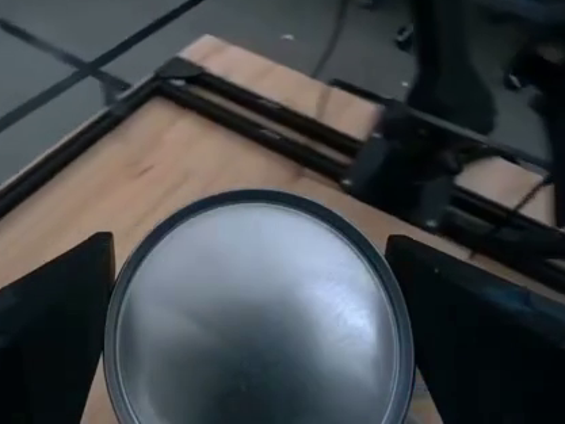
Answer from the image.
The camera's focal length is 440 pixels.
[INFO] end effector lateral offset to the can at <256, 309>: 0.2 centimetres left.
[INFO] required vertical fingertip shift to the can at <256, 309>, wrist frame: 0.5 centimetres down.
